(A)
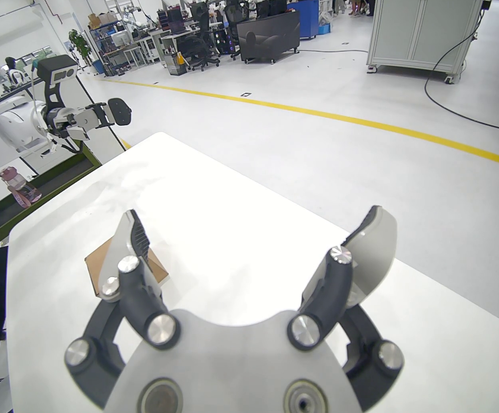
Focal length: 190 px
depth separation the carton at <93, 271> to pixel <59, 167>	65 cm
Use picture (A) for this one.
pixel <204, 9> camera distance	251 cm
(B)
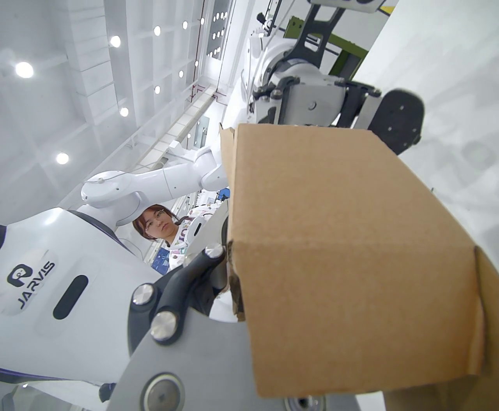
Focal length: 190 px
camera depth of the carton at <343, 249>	5 cm
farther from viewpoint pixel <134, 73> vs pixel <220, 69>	Pixel <220, 69>
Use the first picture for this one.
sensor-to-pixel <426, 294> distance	25 cm
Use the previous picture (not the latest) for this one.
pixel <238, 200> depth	42 cm
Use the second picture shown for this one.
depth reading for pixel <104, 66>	353 cm
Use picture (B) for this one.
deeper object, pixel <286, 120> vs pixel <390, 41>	Pixel <390, 41>
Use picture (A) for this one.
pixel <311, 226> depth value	35 cm
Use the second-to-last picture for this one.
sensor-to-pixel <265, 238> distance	35 cm
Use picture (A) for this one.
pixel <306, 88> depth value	205 cm
